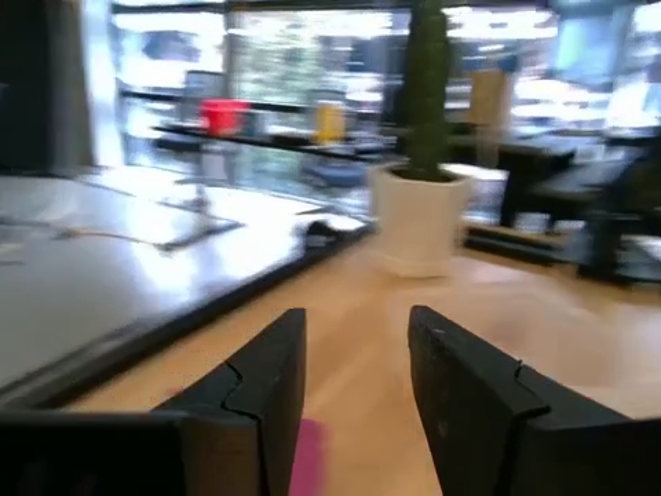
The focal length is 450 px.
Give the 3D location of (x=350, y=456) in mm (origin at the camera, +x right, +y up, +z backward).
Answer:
(13, -134, -284)

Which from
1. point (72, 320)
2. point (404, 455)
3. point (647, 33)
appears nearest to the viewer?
point (404, 455)

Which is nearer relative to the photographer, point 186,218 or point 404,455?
point 404,455

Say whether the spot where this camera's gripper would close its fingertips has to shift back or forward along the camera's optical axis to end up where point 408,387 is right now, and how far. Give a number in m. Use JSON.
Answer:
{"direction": "forward", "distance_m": 0.256}

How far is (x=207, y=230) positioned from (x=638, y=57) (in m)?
2.783

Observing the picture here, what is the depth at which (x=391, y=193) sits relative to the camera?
0.577m

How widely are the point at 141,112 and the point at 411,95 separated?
3901 millimetres

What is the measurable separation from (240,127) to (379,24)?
1668 millimetres

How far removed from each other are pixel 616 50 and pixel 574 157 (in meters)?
1.964

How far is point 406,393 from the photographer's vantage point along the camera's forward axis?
0.357 metres

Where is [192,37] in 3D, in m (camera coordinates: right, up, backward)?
(-1.145, 1.734, -3.649)

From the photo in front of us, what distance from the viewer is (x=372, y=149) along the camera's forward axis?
206.1 cm

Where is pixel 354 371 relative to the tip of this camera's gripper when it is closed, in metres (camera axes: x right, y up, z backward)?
(0.013, -0.085, -0.268)

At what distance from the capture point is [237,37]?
358.9 cm

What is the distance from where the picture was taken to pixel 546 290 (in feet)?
1.956

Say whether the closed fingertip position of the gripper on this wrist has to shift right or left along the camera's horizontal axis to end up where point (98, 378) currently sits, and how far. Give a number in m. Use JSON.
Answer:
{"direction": "left", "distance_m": 0.183}

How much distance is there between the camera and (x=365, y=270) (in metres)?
0.603

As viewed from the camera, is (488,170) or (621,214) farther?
(488,170)

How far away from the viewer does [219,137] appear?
2.329 m

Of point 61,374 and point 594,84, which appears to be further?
point 594,84

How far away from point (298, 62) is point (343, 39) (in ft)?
1.305

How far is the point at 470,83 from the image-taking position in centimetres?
113.6

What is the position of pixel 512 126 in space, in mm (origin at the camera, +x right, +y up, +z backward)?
(495, 331, -1220)

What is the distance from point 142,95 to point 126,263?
212.4 centimetres

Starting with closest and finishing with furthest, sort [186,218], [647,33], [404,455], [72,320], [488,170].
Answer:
[404,455] < [488,170] < [72,320] < [647,33] < [186,218]

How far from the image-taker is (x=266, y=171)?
3617 mm

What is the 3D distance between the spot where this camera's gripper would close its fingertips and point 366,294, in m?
0.425
